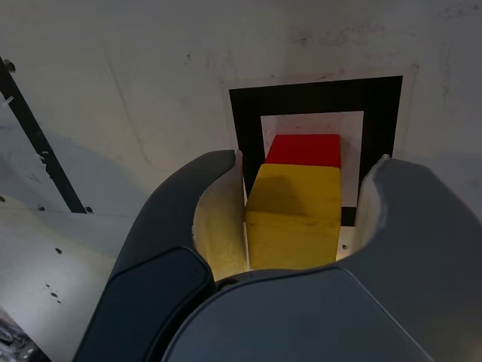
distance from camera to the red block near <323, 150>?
About 16.5 cm
